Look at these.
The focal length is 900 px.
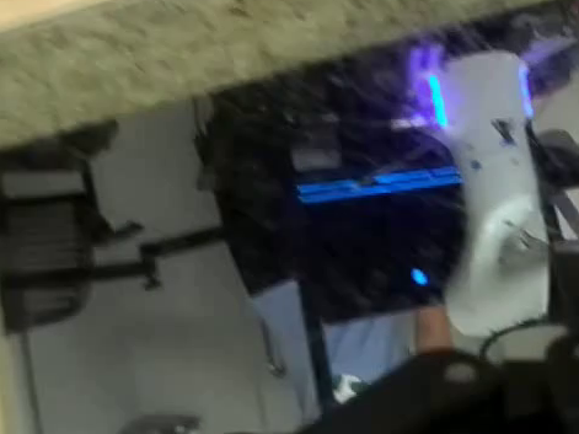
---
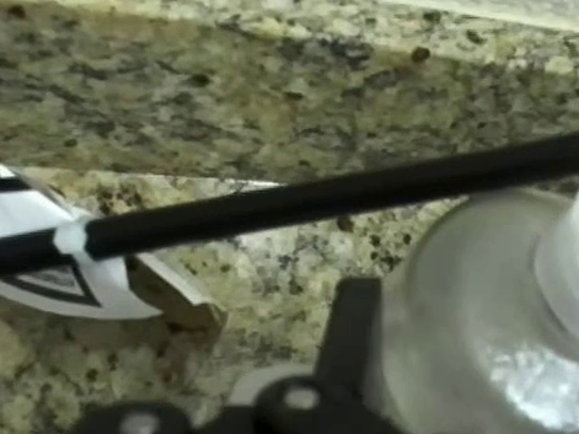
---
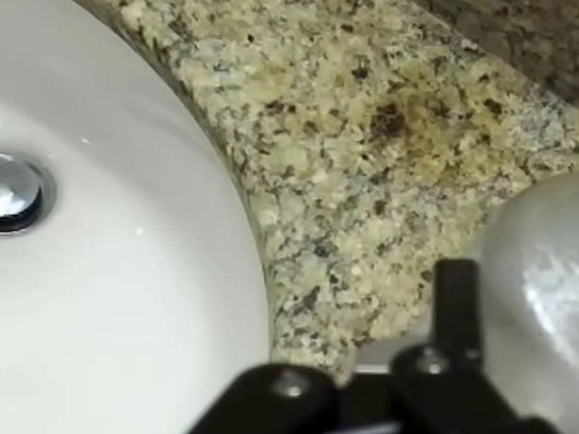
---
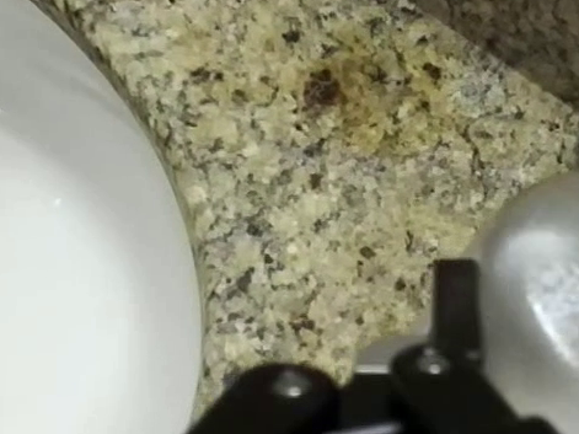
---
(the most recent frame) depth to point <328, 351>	0.39m
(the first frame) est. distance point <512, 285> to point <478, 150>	0.21m
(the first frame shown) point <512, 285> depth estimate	1.29m
